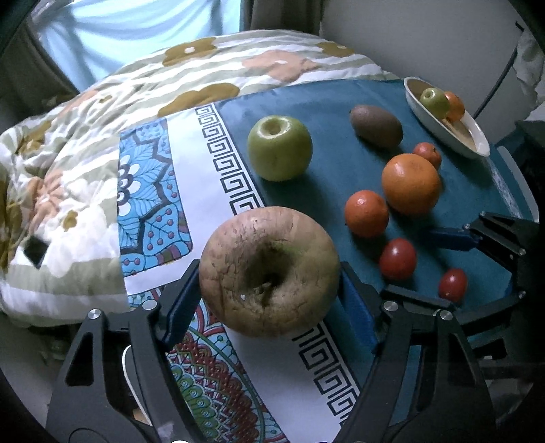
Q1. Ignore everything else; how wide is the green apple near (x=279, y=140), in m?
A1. ~0.049 m.

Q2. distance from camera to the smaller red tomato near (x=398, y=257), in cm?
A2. ~12.3 cm.

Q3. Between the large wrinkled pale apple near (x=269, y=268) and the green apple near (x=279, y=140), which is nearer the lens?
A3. The large wrinkled pale apple.

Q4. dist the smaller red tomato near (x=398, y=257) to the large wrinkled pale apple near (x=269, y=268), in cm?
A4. ~9.6 cm.

